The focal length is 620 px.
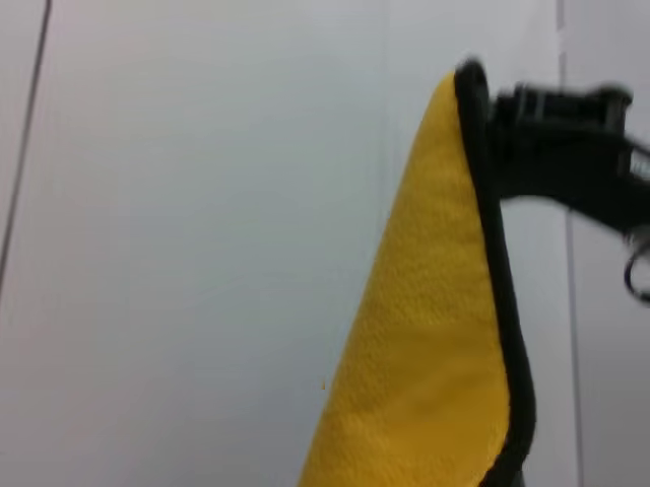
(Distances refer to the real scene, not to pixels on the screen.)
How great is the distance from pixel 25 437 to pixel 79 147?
0.695 ft

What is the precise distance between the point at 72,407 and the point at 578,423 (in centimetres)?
63.7

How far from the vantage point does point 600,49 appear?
2.917 feet

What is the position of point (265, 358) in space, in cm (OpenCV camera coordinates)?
(-4.5, 9.7, 53.3)

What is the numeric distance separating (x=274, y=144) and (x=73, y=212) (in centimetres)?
19.8

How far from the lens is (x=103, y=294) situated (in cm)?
46.3

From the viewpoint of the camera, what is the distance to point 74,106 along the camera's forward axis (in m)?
0.479

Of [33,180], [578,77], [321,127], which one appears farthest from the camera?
[578,77]

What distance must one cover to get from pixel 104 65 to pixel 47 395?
25.8 centimetres

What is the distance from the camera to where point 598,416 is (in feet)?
2.651

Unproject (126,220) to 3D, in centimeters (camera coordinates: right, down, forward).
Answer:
(-15.0, -2.0, 48.5)

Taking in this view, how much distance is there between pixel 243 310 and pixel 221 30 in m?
0.259

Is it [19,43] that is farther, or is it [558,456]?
[558,456]

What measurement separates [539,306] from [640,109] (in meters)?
0.311

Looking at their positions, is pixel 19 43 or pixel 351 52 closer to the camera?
pixel 19 43

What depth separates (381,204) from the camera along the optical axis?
25.88 inches

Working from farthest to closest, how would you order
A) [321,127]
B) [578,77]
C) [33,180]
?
[578,77], [321,127], [33,180]

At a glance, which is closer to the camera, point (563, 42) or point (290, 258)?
point (290, 258)

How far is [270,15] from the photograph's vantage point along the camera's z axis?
24.05 inches

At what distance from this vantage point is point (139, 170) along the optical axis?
1.641 ft

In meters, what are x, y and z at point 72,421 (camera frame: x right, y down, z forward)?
(-0.170, 0.121, 0.431)

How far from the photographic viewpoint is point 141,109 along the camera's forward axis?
512 mm

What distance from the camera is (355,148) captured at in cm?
65.0
